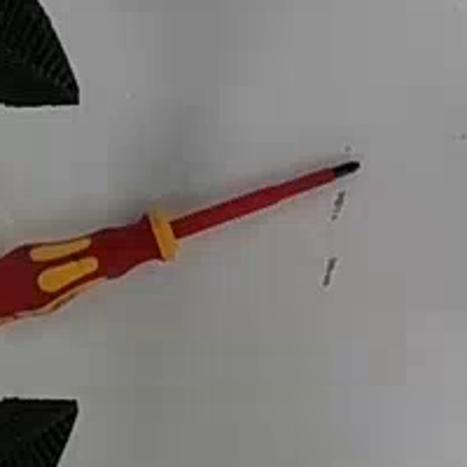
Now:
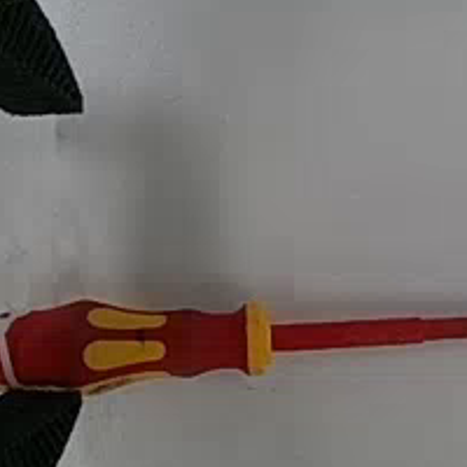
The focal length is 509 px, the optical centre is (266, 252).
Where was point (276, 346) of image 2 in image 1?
[178, 235]
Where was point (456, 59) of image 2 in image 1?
[311, 28]
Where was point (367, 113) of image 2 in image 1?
[244, 64]
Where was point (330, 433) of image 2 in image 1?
[212, 305]
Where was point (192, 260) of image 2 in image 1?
[105, 174]
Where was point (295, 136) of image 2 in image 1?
[188, 79]
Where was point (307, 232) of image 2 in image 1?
[196, 155]
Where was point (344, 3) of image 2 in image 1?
out of view
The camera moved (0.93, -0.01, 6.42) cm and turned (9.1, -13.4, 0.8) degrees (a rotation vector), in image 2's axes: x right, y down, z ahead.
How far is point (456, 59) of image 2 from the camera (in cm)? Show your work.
Same point in image 1: (311, 28)
Lens distortion: small
Corrected for the turn = (311, 28) rotated by (-9.1, 13.4, -0.8) degrees = (427, 110)
Parallax in y = 110 - 59 = 51 px
Pixels from centre = 110 - 252 = -142 px
Depth = (focal length × move down - pixels from centre × move ahead) / parallax = (509 × (-0.01) - (-142) × 6.42) / 51 = (-5.09 - (-911.64)) / 51 = 906.55 / 51 = 17.8 cm
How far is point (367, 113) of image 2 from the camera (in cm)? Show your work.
Same point in image 1: (244, 64)
Lens distortion: small
Corrected for the turn = (244, 64) rotated by (-9.1, 13.4, -0.8) degrees = (361, 149)
Parallax in y = 149 - 113 = 36 px
Pixels from centre = 149 - 252 = -103 px
Depth = (focal length × move down - pixels from centre × move ahead) / parallax = (509 × (-0.01) - (-103) × 6.42) / 36 = (-5.09 - (-661.26)) / 36 = 656.17 / 36 = 18.2 cm
